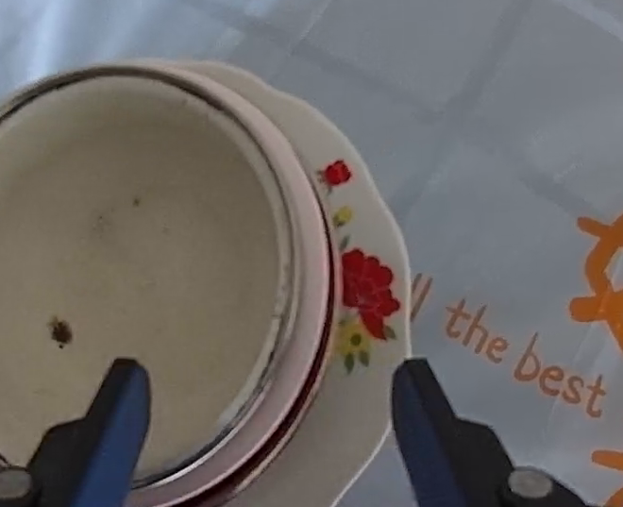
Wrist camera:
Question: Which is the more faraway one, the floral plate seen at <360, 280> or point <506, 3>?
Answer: point <506, 3>

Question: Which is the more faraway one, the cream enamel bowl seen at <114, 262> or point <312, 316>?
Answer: cream enamel bowl seen at <114, 262>

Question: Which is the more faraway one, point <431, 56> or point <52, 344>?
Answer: point <431, 56>

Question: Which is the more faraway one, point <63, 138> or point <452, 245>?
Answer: point <452, 245>

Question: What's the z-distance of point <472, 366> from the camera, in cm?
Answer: 20.7

